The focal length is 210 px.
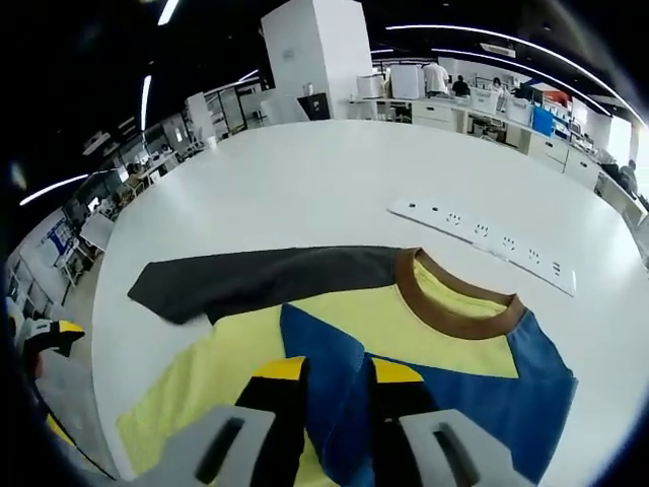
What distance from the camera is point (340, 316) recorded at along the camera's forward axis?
0.612ft

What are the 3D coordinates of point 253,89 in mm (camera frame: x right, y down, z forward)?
(-2357, -4879, 4323)

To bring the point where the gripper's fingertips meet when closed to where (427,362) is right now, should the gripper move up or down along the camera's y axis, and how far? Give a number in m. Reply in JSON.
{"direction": "down", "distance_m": 0.024}

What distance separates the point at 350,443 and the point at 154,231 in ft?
1.970

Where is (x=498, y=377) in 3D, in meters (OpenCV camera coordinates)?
(0.131, 0.094, 0.114)

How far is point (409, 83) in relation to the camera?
56.11 inches

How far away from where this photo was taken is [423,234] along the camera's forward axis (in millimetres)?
247

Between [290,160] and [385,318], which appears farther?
[290,160]

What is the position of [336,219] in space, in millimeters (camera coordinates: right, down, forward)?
(1, -56, 293)

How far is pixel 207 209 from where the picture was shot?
1.331 feet

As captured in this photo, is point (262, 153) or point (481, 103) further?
point (481, 103)

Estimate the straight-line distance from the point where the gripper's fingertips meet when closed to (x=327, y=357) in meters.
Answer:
0.040

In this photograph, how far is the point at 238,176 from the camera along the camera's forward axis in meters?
0.519

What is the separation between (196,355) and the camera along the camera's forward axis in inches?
6.51

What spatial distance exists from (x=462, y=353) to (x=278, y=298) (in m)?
0.179

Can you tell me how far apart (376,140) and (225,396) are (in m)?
0.658

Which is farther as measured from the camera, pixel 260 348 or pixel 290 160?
pixel 290 160

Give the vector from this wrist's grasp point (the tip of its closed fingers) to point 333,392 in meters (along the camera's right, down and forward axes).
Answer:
(-0.013, 0.042, 0.008)

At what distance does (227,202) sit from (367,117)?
2.740 meters

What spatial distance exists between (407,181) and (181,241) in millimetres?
439

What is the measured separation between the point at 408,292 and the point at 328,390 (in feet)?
0.367

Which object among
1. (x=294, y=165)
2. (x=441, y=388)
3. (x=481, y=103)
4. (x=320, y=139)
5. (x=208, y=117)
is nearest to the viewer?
(x=441, y=388)

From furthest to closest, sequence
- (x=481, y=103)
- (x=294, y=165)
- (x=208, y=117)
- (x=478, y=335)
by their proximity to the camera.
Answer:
(x=208, y=117) > (x=481, y=103) > (x=294, y=165) > (x=478, y=335)

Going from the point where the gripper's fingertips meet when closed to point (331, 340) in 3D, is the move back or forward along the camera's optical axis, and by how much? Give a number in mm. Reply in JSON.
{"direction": "forward", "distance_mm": 39}

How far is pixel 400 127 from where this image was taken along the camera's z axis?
2.153ft

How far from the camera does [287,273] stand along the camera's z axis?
0.741 feet

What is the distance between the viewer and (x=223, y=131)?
4.785m
